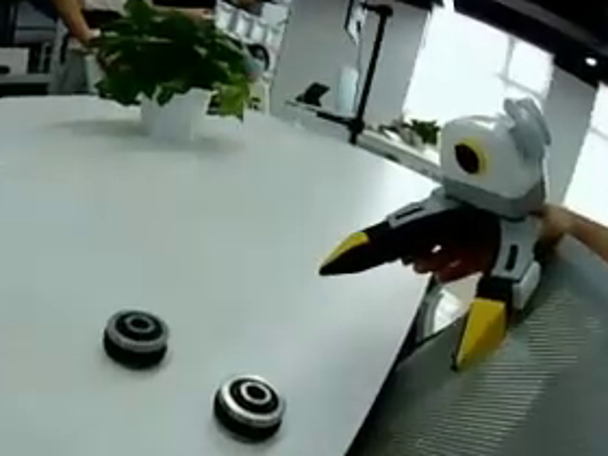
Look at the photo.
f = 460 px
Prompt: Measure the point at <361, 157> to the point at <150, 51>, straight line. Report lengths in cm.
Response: About 101.1 centimeters, straight-line.

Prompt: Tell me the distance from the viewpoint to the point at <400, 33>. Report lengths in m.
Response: Somewhere near 5.468 meters.

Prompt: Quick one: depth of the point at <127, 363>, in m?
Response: It's 0.264 meters away.

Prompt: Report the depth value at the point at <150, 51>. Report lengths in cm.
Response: Close to 84.9 centimeters.

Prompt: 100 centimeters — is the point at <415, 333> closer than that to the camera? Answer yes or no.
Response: yes

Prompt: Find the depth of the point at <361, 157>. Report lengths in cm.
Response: The camera is 172.0 centimeters from the point at <361, 157>.

